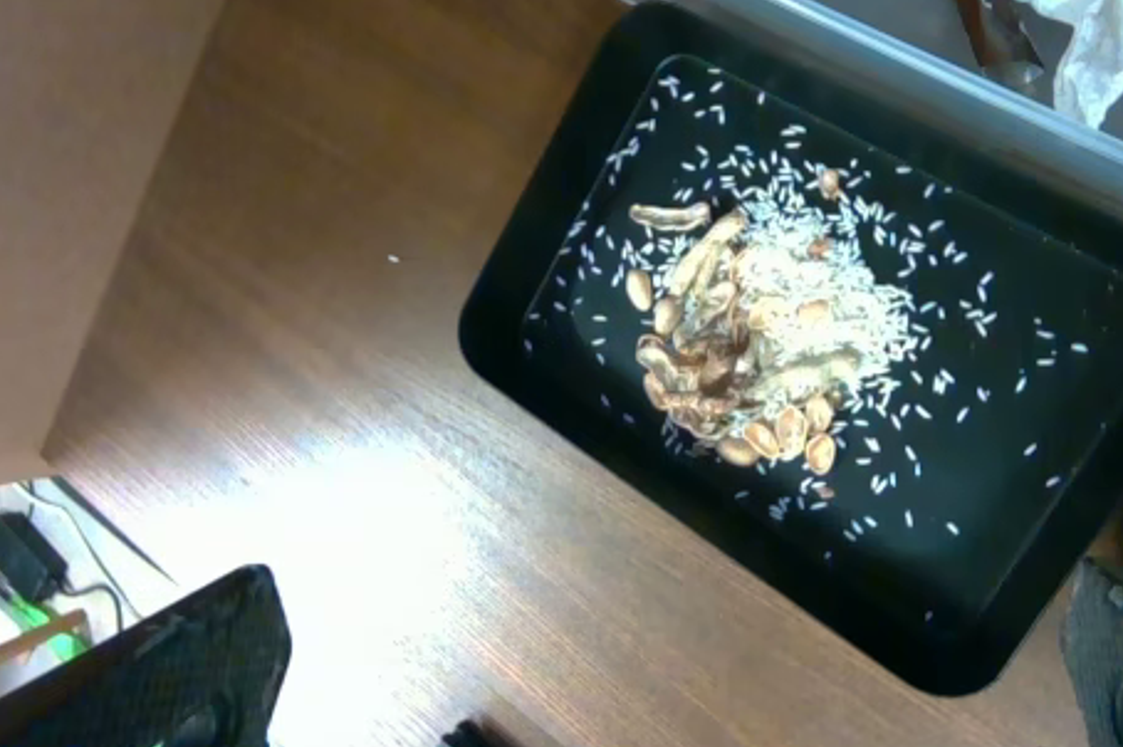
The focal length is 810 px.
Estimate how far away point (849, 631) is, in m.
0.326
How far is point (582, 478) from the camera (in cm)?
39.9
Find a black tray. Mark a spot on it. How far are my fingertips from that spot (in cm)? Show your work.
Where the fingertips would meet: pixel (674, 606), depth ~ 9.5 cm
Black tray: pixel (936, 589), depth ~ 33.9 cm
Ahead = object depth - fingertip depth = 33.9 - 9.5 = 24.4 cm
Right of the fingertips ~ 10.8 cm
Down from the fingertips ~ 8.0 cm
Distance = sqrt(ahead**2 + right**2 + down**2) = sqrt(24.4**2 + 10.8**2 + 8.0**2) = 27.9 cm
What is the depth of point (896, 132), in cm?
34.2
